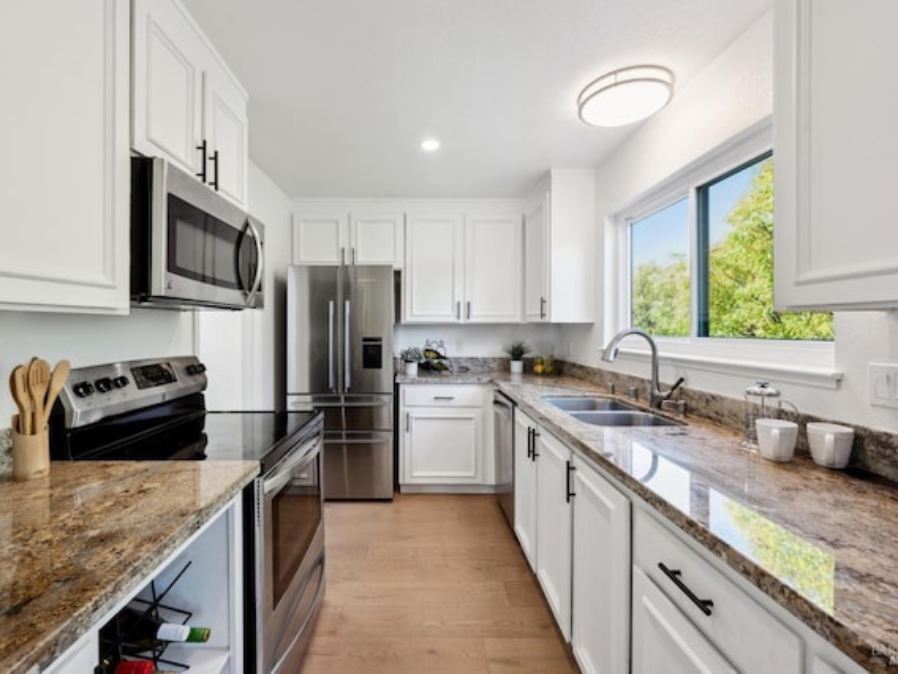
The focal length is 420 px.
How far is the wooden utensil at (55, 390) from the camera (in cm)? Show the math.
Edges: (64, 359), (43, 421)
True size parallel to the image plane ≈ 16.4 cm
Apparent size = √((64 - 43)² + (421 - 359)²) = 65 px
Distance from the camera = focal length × true size / apparent size = 420 × 16.4 / 65 = 106.0 cm
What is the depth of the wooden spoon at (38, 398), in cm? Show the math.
Edges: (36, 357), (36, 433)
True size parallel to the image plane ≈ 18.2 cm
Apparent size = 433 - 357 = 76 px
Distance from the camera = focal length × true size / apparent size = 420 × 18.2 / 76 = 100.6 cm
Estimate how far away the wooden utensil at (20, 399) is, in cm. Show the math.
Edges: (16, 365), (24, 434)
True size parallel to the image plane ≈ 16.1 cm
Apparent size = √((24 - 16)² + (434 - 365)²) = 69 px
Distance from the camera = focal length × true size / apparent size = 420 × 16.1 / 69 = 98.0 cm
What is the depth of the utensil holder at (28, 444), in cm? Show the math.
Edges: (19, 414), (19, 480)
True size parallel to the image plane ≈ 15.6 cm
Apparent size = 480 - 414 = 66 px
Distance from the camera = focal length × true size / apparent size = 420 × 15.6 / 66 = 99.3 cm
